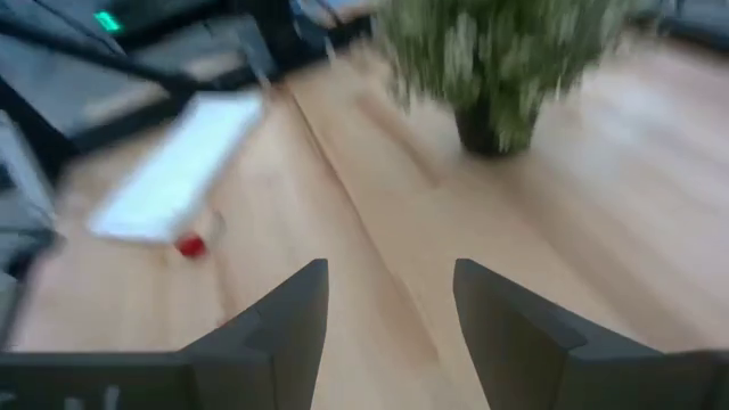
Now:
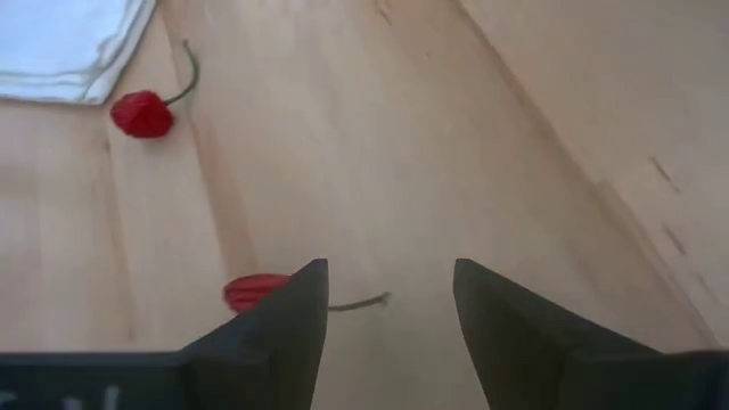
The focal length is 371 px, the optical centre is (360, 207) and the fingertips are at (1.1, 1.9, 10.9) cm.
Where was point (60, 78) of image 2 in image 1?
[148, 223]
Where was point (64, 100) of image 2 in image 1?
[147, 237]
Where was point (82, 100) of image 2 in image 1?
[157, 237]
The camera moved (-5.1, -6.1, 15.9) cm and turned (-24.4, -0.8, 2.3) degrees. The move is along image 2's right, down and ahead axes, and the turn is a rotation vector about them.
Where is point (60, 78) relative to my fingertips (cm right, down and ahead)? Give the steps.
Same point in image 1: (148, 223)
Lens distortion: small
Corrected for the turn = (148, 223) rotated by (24.4, 0.8, -2.3) degrees = (138, 68)
Parallax in x = 138 - 60 = 78 px
Pixels from centre = 138 - 360 = -222 px
Depth = (focal length * move right - pixels from centre * move ahead) / parallax = (371 * (-5.1) - (-222) * 15.9) / 78 = (-1892.1 - (-3529.8)) / 78 = 1637.7 / 78 = 21.0 cm
Right of the camera ≈ -17.2 cm
Down from the camera ≈ -7.4 cm
Offset = (right, down, depth) - fingertips = (-17.2, -7.4, 21.0) - (1.1, 1.9, 10.9) = (-18.3, -9.3, 10.1) cm
Between the fingers? no
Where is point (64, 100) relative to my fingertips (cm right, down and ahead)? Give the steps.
Same point in image 1: (147, 237)
Lens distortion: small
Corrected for the turn = (147, 237) rotated by (24.4, 0.8, -2.3) degrees = (141, 83)
Parallax in x = 141 - 64 = 77 px
Pixels from centre = 141 - 360 = -219 px
Depth = (focal length * move right - pixels from centre * move ahead) / parallax = (371 * (-5.1) - (-219) * 15.9) / 77 = (-1892.1 - (-3482.1)) / 77 = 1590 / 77 = 20.6 cm
Right of the camera ≈ -16.7 cm
Down from the camera ≈ -6.0 cm
Offset = (right, down, depth) - fingertips = (-16.7, -6.0, 20.6) - (1.1, 1.9, 10.9) = (-17.8, -7.9, 9.7) cm
Between the fingers? no
